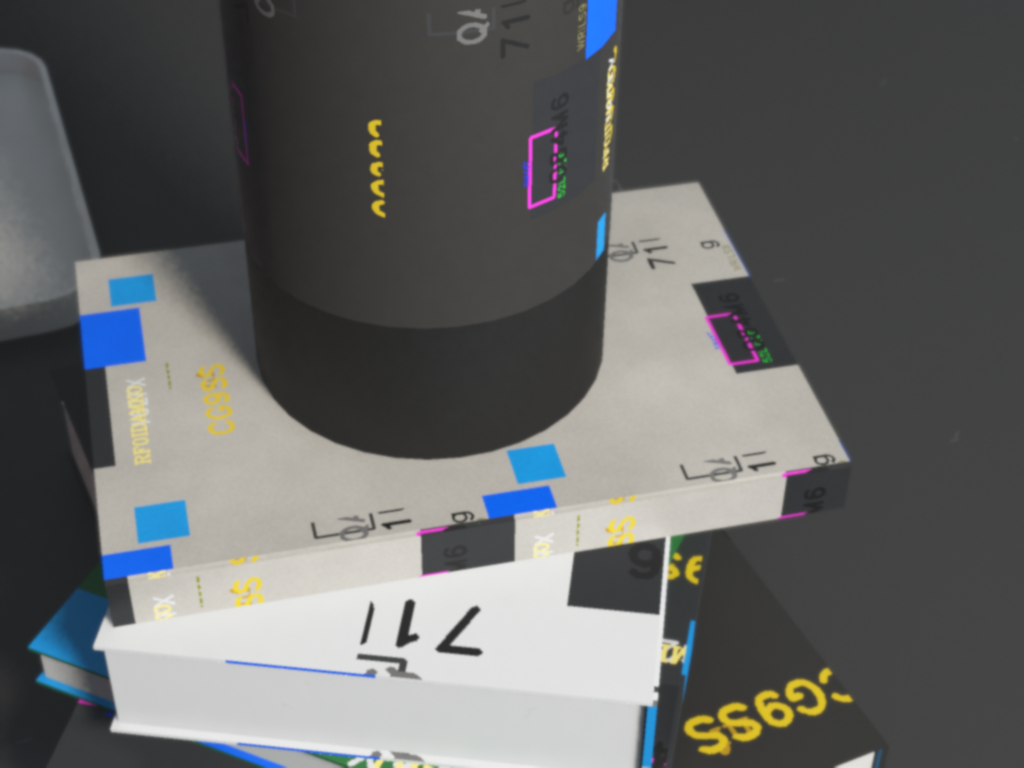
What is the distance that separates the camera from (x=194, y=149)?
71.9 cm

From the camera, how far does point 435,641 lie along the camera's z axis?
0.41 metres

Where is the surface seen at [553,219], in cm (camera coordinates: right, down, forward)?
(0.9, -3.6, 40.0)

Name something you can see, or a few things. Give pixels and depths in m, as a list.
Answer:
- book (353, 518): 0.418 m

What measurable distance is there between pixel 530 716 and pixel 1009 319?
30.6cm

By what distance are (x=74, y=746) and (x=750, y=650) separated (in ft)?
0.57

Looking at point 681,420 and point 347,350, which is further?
point 681,420

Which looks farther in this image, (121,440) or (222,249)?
(222,249)

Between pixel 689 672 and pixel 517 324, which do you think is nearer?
pixel 517 324

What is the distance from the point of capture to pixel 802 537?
0.56 meters

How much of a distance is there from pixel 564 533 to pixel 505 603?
0.072 ft

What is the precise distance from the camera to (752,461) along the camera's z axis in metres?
0.43

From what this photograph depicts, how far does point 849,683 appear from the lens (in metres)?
0.52

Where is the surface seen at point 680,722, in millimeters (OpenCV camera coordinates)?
(43, 86, 463)

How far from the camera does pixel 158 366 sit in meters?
0.46

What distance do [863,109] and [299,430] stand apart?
1.255 ft

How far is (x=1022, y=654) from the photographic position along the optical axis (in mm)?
526

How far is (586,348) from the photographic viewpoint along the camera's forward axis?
0.44 metres
